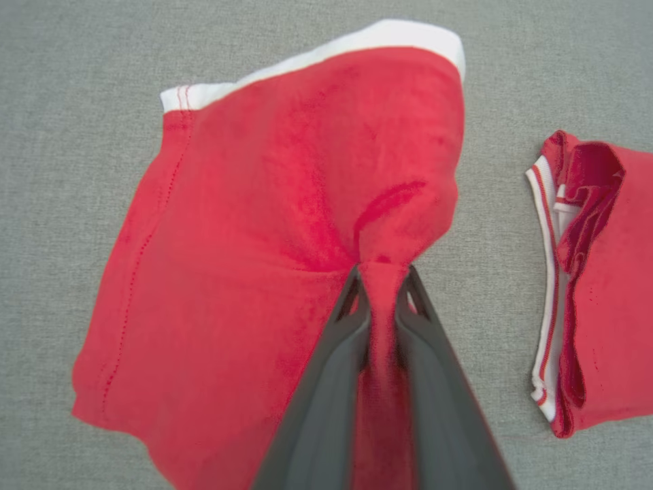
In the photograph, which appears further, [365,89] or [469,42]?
[469,42]

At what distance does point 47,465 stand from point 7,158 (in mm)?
175

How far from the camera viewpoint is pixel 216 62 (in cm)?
22.8

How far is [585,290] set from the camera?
6.67 inches

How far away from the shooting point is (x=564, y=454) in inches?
7.02

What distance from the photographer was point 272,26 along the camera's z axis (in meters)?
0.237

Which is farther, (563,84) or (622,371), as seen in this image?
(563,84)

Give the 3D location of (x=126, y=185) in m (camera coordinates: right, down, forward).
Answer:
(-0.115, -0.035, 0.208)

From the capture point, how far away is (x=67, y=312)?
0.195 m

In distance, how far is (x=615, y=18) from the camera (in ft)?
0.823

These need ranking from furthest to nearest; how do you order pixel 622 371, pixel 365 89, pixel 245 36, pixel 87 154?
pixel 245 36 → pixel 87 154 → pixel 622 371 → pixel 365 89

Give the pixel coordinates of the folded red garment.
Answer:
(260, 225)

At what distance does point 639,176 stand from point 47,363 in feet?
1.080

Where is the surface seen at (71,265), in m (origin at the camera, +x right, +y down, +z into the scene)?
(-0.140, 0.011, 0.199)

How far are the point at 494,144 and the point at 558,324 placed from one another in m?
0.122

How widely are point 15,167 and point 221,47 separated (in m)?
0.144

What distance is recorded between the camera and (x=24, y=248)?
202 mm

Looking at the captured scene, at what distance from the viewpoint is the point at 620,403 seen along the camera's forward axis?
157 mm
